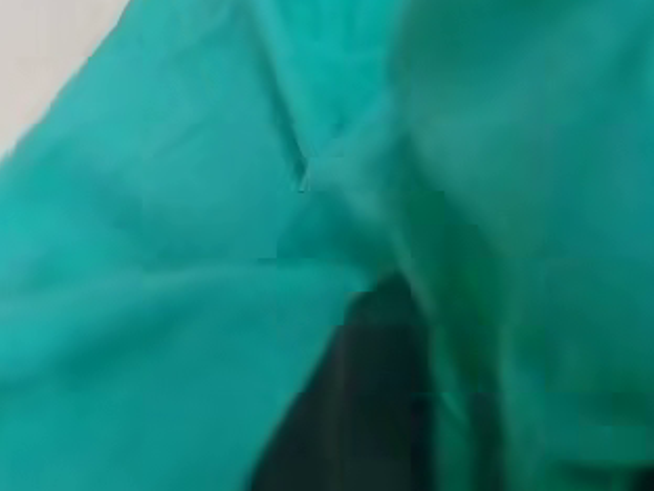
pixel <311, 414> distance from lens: 6.4 centimetres.
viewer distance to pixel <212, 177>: 11.8 centimetres.
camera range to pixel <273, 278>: 10.5 centimetres.
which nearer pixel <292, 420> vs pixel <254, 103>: Pixel <292, 420>.
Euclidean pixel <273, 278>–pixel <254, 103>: 3.0 centimetres.
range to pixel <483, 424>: 6.6 centimetres.
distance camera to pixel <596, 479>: 6.0 centimetres.
